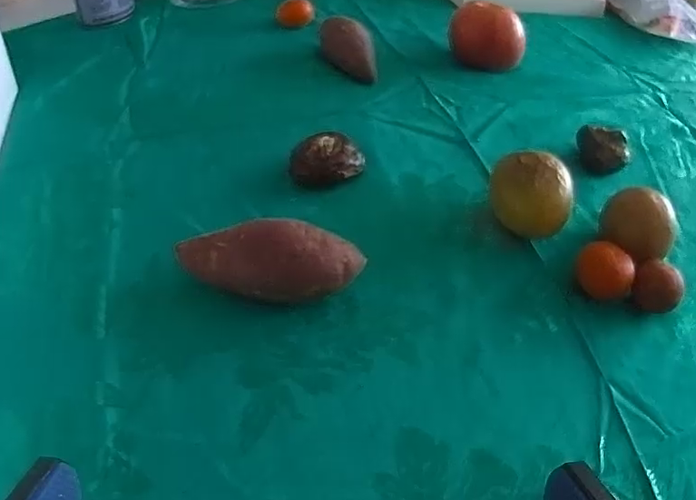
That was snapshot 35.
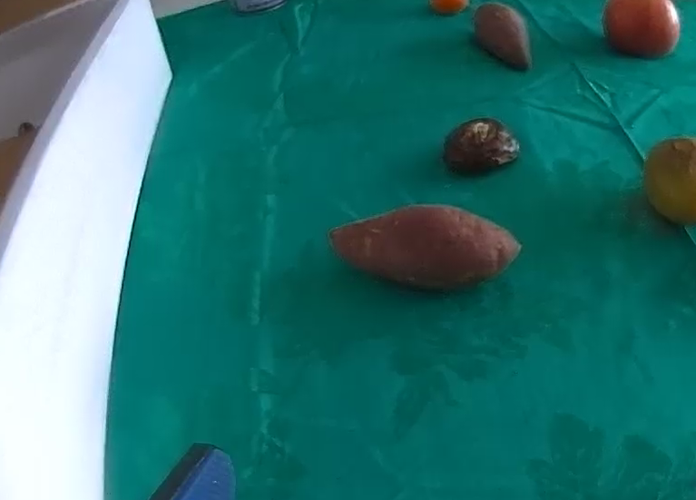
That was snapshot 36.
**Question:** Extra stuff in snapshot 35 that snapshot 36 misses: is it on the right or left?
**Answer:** right

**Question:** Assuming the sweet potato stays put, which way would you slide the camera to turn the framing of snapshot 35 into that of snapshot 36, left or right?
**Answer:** left

